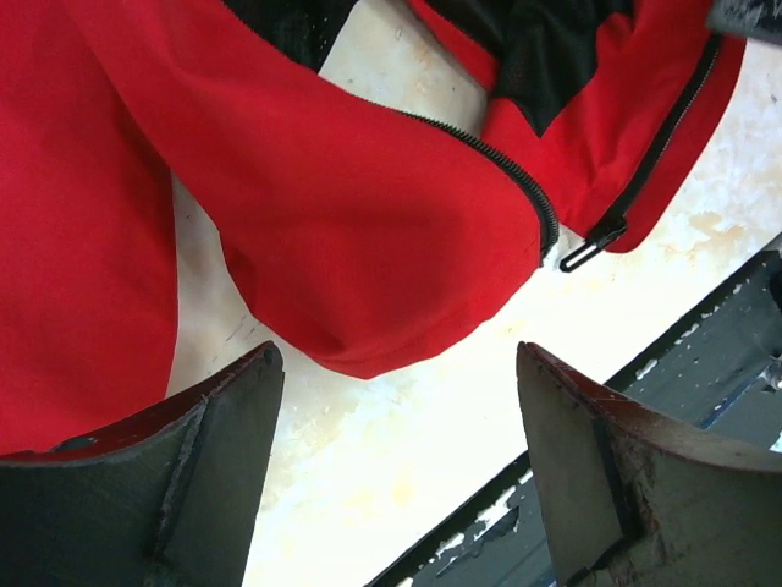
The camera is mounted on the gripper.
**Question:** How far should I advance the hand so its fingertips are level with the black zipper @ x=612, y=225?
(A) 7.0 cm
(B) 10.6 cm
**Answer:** B

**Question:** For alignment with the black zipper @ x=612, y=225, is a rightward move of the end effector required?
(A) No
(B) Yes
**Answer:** B

